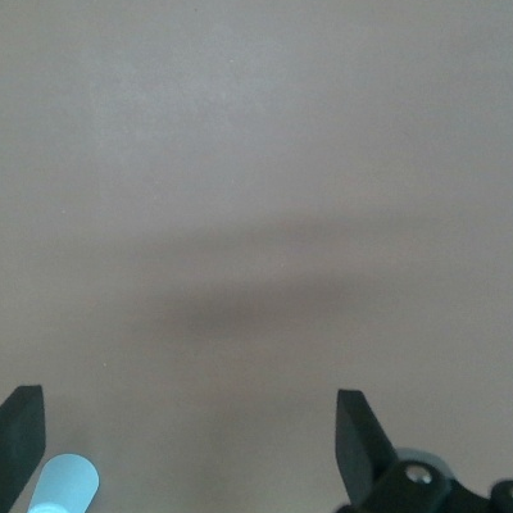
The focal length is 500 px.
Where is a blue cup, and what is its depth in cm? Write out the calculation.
Location: (59, 489)
Opposite edges: (36, 483), (90, 504)
Apparent size = sqrt((90 - 36)**2 + (504 - 483)**2) = 58 px
True size ~ 7.0 cm
Depth = focal length * true size / apparent size = 500 * 7.0 / 58 = 60.3 cm
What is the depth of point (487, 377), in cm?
63.3
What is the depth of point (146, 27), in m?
0.57
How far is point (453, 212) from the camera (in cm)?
60.3
